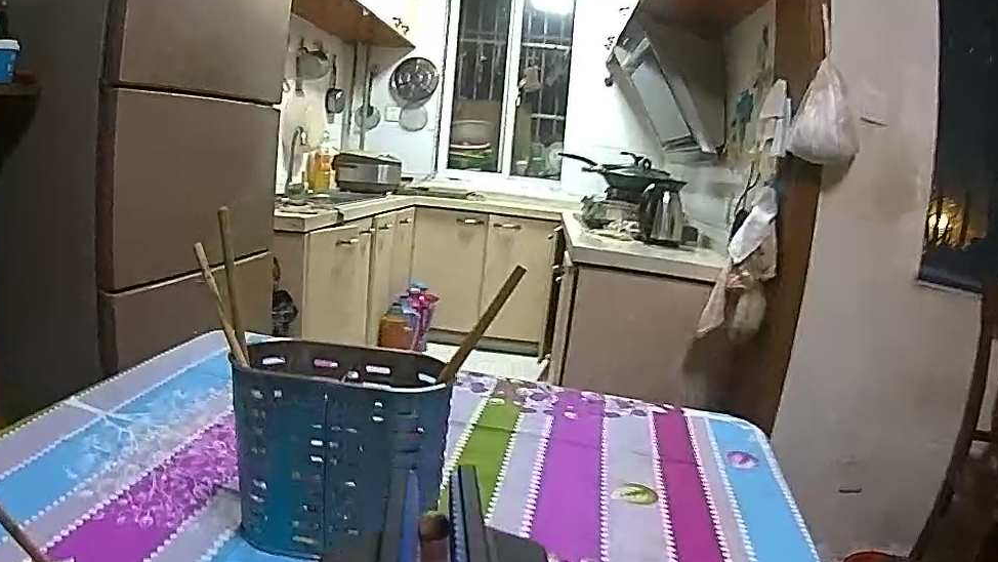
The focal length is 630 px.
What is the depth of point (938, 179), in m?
1.275
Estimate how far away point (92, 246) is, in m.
0.977
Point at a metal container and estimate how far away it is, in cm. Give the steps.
Location: (365, 172)
Edge pixels: (334, 170), (401, 175)
Span in the image = √((401 - 334)² + (175 - 170)²) = 67 px
Physical span ≈ 34.8 cm
Distance = focal length × physical span / span in the image = 630 × 34.8 / 67 = 327.2 cm
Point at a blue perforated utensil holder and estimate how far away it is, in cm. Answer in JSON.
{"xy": [330, 418], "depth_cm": 40.1}
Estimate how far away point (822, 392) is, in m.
1.443
